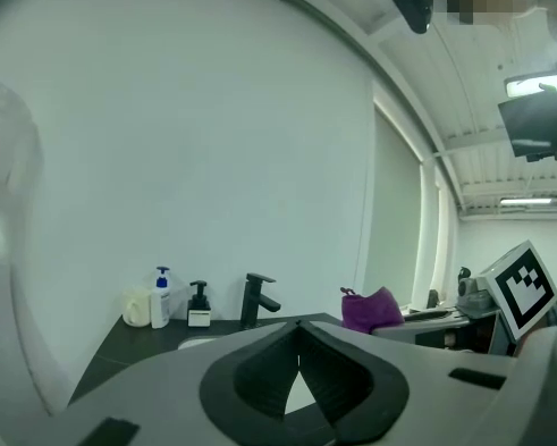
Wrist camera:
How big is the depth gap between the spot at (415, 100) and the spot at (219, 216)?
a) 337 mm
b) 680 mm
b
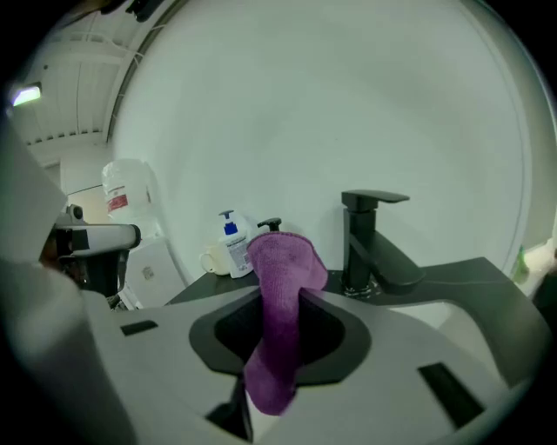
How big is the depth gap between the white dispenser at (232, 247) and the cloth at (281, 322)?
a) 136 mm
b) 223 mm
b
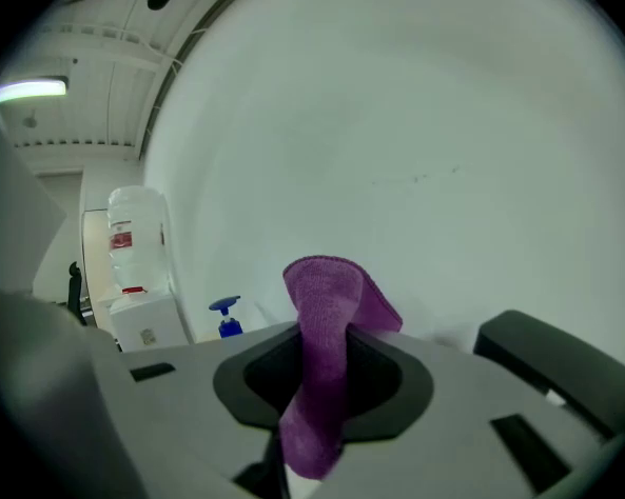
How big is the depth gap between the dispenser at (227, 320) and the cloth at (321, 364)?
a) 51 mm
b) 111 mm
b
